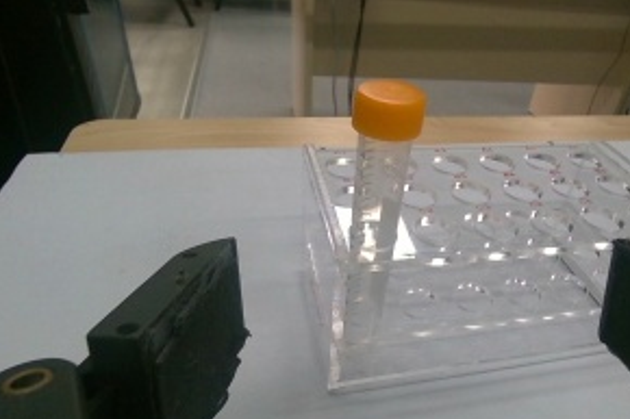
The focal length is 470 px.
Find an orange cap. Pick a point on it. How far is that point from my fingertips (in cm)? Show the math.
Where the fingertips would meet: at (414, 266), depth ≈ 11.2 cm
Orange cap: at (387, 118), depth ≈ 13.0 cm
Ahead = object depth − fingertip depth = 13.0 − 11.2 = 1.8 cm
Right of the fingertips ≈ -0.6 cm
Down from the fingertips ≈ -4.1 cm
Straight-line distance = √(ahead² + right² + down²) = √(1.8² + (-0.6)² + (-4.1)²) = 4.5 cm
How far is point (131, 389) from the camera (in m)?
0.065
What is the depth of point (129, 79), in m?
1.650
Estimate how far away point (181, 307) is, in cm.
7.3
